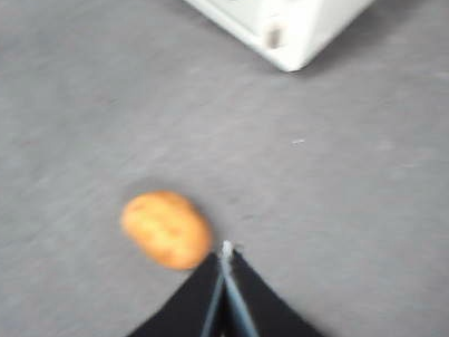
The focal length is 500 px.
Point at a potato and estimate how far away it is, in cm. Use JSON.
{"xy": [164, 229], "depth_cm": 47.0}
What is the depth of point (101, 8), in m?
0.66
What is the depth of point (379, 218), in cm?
55.3
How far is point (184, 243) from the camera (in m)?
0.47
